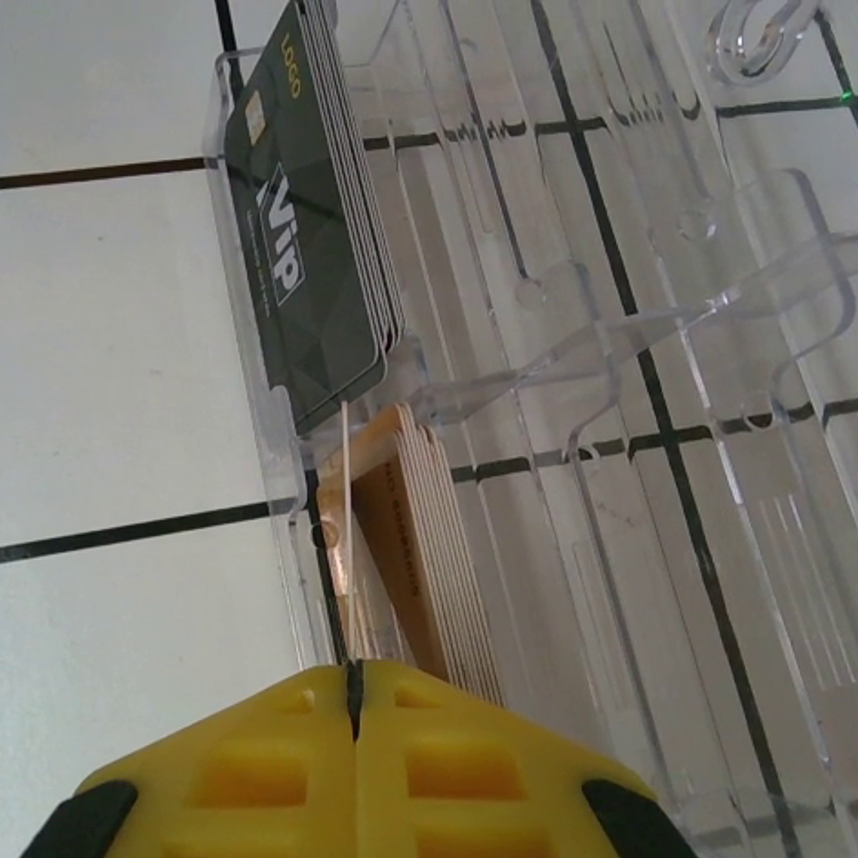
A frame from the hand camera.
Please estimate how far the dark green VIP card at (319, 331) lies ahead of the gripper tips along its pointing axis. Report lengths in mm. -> 79mm
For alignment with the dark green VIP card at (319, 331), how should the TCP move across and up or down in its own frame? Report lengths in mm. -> left 7mm / up 26mm
